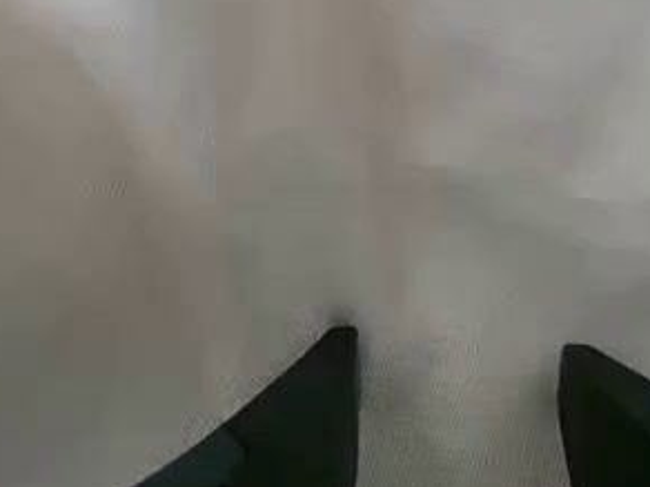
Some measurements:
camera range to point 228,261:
11.4 centimetres
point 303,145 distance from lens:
11.2 centimetres
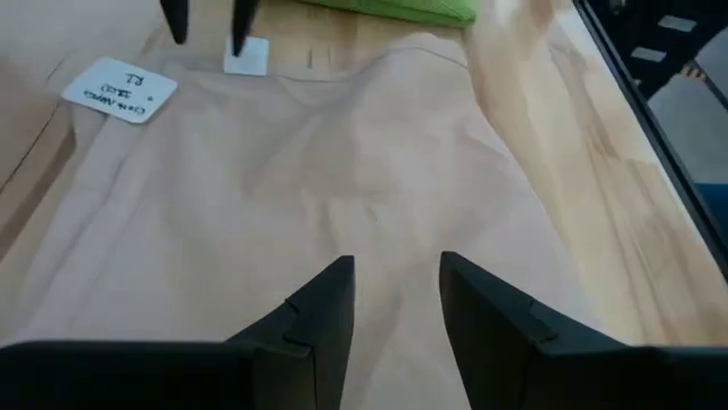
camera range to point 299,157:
20.8 centimetres
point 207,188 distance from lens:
18.8 centimetres
